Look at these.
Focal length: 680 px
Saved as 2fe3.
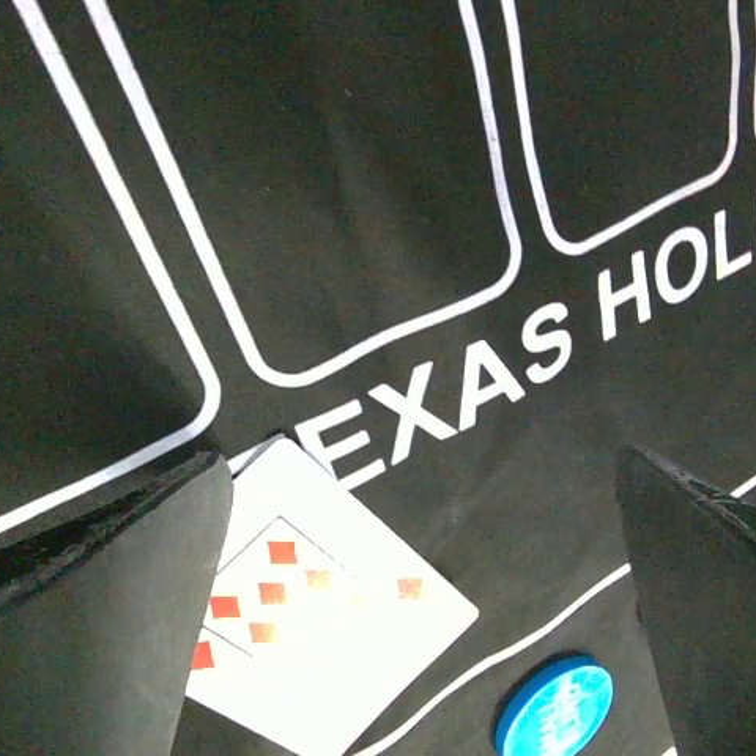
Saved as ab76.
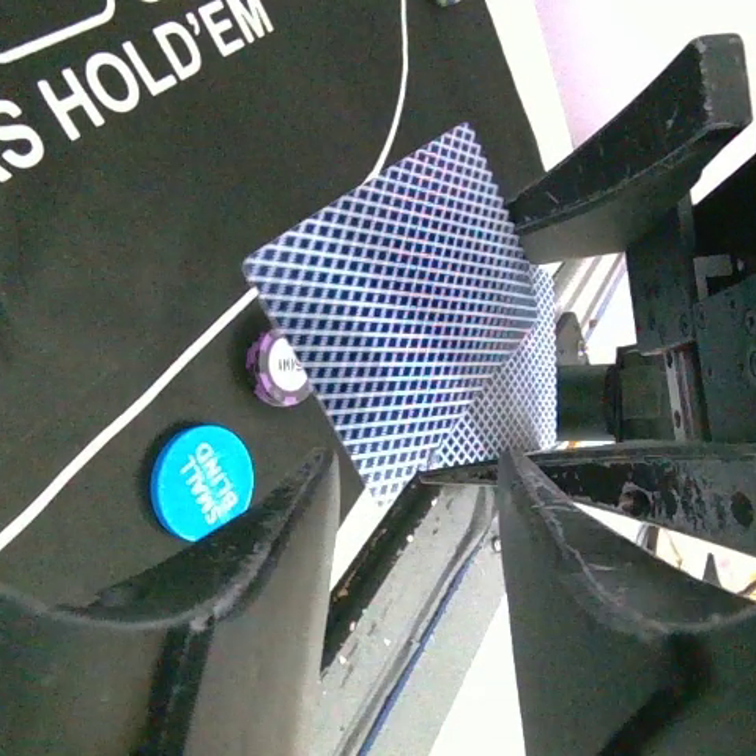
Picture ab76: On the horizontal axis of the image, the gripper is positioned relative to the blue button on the right.
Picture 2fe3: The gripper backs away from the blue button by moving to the left.
